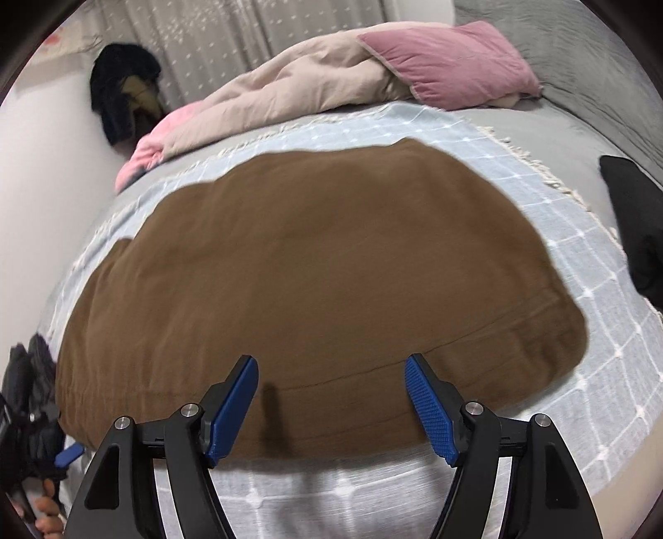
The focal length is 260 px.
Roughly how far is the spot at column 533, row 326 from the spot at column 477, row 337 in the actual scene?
It comes to 43 millimeters.

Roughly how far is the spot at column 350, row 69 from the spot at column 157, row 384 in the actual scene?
It comes to 849 millimeters.

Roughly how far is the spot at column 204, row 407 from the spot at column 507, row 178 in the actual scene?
It comes to 448 millimeters.

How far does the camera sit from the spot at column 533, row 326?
125 millimeters.

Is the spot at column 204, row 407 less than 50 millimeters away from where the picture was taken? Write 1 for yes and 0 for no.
0

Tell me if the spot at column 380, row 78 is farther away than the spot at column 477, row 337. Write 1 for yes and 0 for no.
1

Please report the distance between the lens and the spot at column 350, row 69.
It's 558 millimeters away.

